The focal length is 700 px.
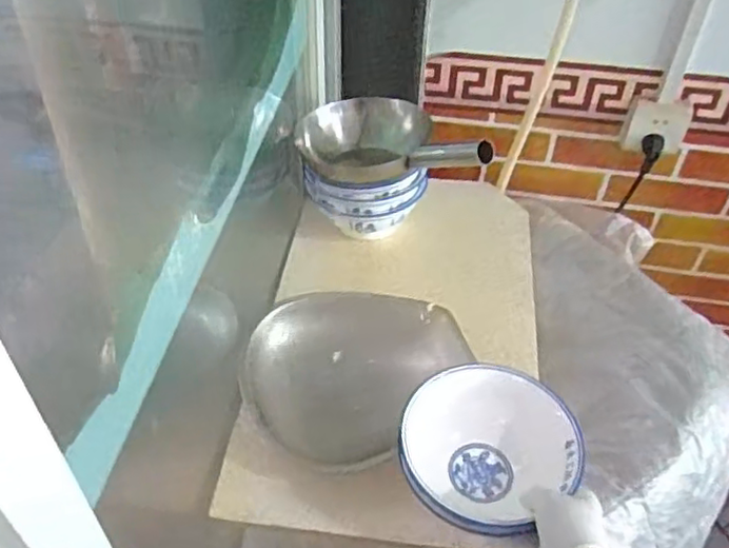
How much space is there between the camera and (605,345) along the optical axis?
96.2 centimetres

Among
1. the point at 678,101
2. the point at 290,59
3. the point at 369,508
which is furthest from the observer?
the point at 678,101

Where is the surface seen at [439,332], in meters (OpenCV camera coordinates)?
(0.095, 0.074, 0.881)

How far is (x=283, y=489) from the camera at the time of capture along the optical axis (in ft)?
2.63

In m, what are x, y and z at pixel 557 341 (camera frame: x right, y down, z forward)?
(0.268, 0.094, 0.968)

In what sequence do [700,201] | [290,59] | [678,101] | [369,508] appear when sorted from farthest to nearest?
[700,201]
[678,101]
[290,59]
[369,508]

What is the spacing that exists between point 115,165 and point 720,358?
43.05 inches

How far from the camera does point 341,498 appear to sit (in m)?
0.79

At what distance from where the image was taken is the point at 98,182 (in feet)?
4.54

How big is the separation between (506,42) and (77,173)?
2.807ft

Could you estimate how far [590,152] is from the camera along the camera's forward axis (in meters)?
1.19

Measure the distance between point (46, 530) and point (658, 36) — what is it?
3.340 feet

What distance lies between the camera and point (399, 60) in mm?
1084

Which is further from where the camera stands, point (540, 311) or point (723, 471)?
point (540, 311)

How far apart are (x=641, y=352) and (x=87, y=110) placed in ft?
3.37

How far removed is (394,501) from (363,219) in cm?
39.6

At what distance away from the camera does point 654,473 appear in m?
0.81

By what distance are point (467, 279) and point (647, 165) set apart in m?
0.38

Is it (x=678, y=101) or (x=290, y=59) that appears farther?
(x=678, y=101)

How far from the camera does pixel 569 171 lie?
1.22 m

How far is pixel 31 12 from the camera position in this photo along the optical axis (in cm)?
113.9

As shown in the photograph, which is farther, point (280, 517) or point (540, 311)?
point (540, 311)

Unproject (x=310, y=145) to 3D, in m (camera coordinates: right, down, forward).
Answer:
(-0.076, -0.179, 0.976)
